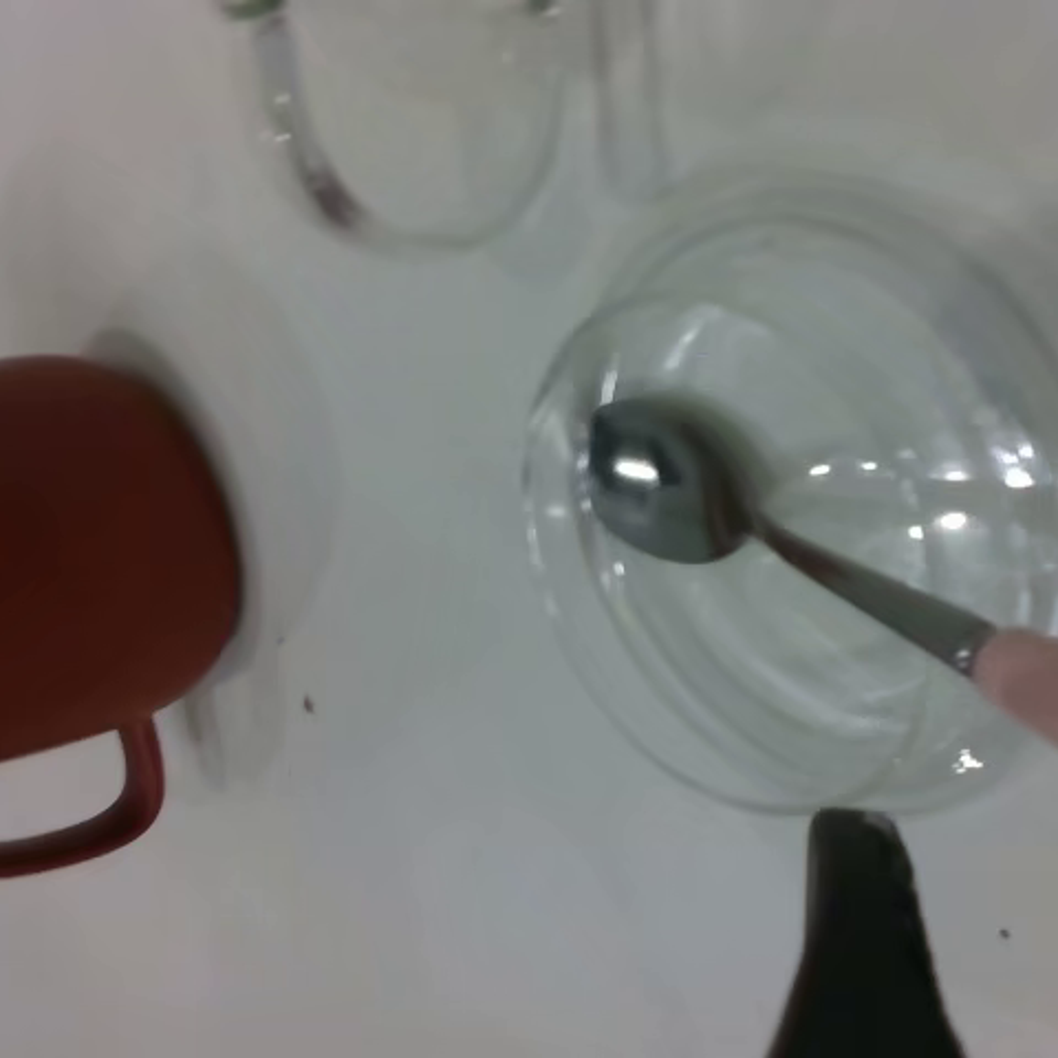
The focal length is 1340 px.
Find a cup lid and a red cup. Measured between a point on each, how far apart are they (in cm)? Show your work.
Cup lid: pixel (810, 497), depth: about 19.4 cm
Red cup: pixel (60, 563), depth: about 28.4 cm
Difference across the image: about 14.6 cm
Depth difference = 28.4 - 19.4 = 9.0 cm
Straight-line distance = sqrt(difference across the image^2 + depth difference^2) = sqrt(14.6^2 + 9.0^2) = 17.2 cm
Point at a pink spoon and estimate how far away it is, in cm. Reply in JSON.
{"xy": [865, 578], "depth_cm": 18.5}
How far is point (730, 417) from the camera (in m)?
0.200
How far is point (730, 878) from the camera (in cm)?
23.0
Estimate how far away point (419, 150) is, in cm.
23.1
